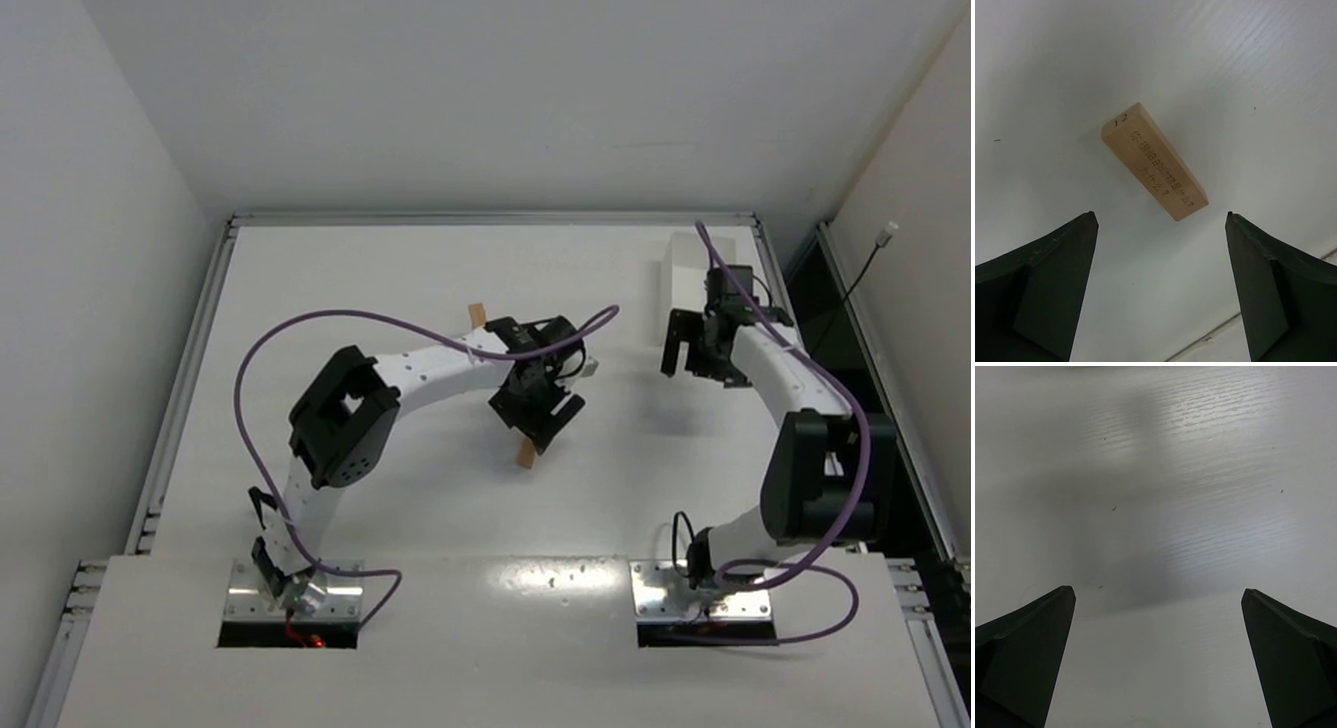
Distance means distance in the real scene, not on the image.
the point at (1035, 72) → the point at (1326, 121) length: 0.163 m
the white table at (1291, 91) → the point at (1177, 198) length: 0.089 m
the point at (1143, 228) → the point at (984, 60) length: 0.133 m
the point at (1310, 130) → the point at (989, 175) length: 0.190 m
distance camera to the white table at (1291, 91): 0.158 m
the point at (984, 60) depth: 0.136 m
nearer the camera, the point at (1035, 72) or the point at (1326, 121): The point at (1035, 72)
